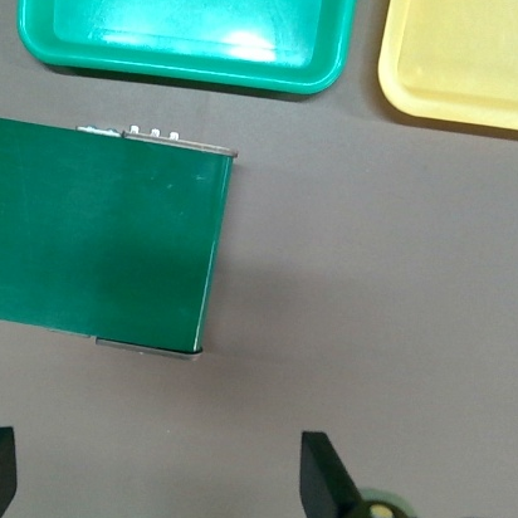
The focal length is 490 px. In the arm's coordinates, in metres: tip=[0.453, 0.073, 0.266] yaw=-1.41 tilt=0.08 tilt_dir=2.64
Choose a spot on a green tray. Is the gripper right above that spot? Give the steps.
Green tray: at (189, 19)
Where the gripper would land: (190, 297)
Gap right in the picture ≈ 0.000 m
Gap up in the picture ≈ 0.212 m
Picture right, in the arm's axes = (cos(yaw), sin(yaw)) = (cos(-1.41), sin(-1.41)) = (0.160, -0.987)
Picture up, in the arm's axes = (-sin(yaw), cos(yaw)) = (0.987, 0.160)
Move = gap right × picture right + gap up × picture up = 0.000 × (0.160, -0.987) + 0.212 × (0.987, 0.160) = (0.209, 0.034) m
New position = tip + move = (0.453, 0.073) + (0.209, 0.034) = (0.662, 0.107) m
Distance to move = √(0.209² + 0.034²) = 0.212 m
Lined up (within 0.02 m)? 0.212 ≥ 0.02, so no
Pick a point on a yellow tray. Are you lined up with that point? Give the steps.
Yellow tray: at (493, 39)
Where the gripper would land: (190, 297)
Gap right in the picture ≈ 0.238 m
Gap up in the picture ≈ 0.191 m
Picture right, in the arm's axes = (cos(yaw), sin(yaw)) = (cos(-1.41), sin(-1.41)) = (0.160, -0.987)
Picture up, in the arm's axes = (-sin(yaw), cos(yaw)) = (0.987, 0.160)
Move = gap right × picture right + gap up × picture up = 0.238 × (0.160, -0.987) + 0.191 × (0.987, 0.160) = (0.227, -0.204) m
New position = tip + move = (0.453, 0.073) + (0.227, -0.204) = (0.680, -0.131) m
Distance to move = √(0.227² + (-0.204)²) = 0.305 m
Lined up (within 0.02 m)? 0.305 ≥ 0.02, so no
